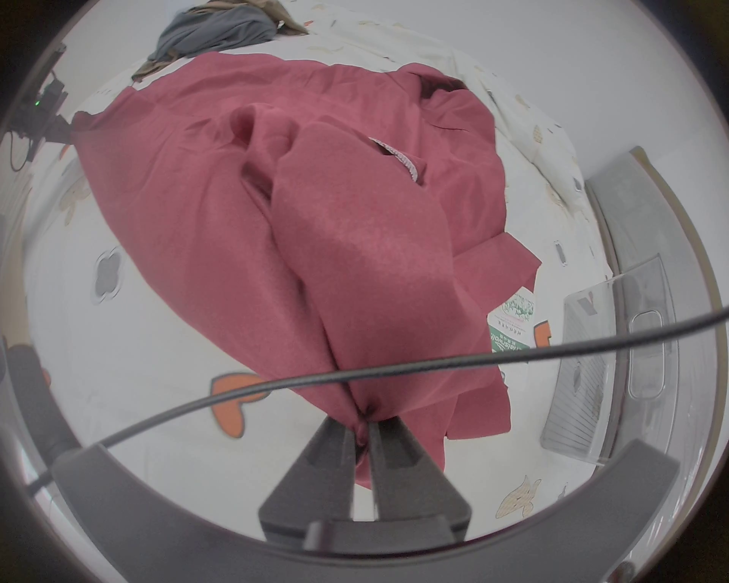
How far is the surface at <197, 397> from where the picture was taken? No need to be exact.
Depth: 9 cm.
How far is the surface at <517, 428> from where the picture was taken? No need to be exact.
Depth: 13 cm.
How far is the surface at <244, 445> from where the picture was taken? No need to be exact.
Depth: 9 cm.
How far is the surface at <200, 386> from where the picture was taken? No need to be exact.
Depth: 9 cm.
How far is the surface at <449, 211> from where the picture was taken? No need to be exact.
Depth: 15 cm.
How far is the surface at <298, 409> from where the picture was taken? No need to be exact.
Depth: 10 cm.
